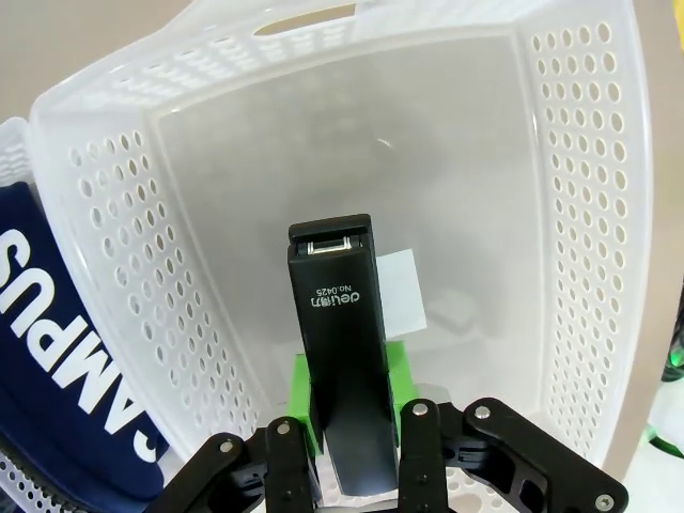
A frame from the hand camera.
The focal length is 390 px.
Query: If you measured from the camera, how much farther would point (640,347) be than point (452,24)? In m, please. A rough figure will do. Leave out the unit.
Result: 0.11
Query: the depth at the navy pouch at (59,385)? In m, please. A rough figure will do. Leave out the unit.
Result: 0.16
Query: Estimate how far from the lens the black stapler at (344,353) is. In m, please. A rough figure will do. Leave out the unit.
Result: 0.13
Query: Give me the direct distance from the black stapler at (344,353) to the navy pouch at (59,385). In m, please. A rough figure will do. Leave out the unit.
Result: 0.15
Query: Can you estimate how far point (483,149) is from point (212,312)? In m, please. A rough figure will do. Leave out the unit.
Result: 0.17
